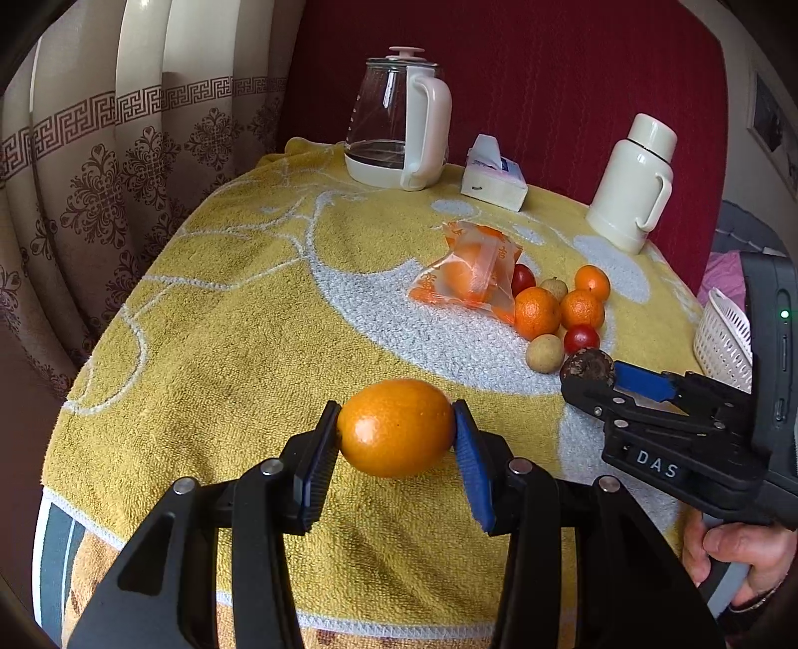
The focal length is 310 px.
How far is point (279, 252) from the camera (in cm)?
24.2
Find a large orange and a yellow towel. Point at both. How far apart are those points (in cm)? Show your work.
Large orange: at (397, 427), depth ≈ 9.8 cm
Yellow towel: at (225, 320), depth ≈ 18.4 cm
Offset in the image plane ≈ 12.2 cm
Depth offset = 18.4 − 9.8 = 8.6 cm
Straight-line distance = √(offset in the image plane² + depth offset²) = √(12.2² + 8.6²) = 14.9 cm
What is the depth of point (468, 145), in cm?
79.2
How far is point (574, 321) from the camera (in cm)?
21.3
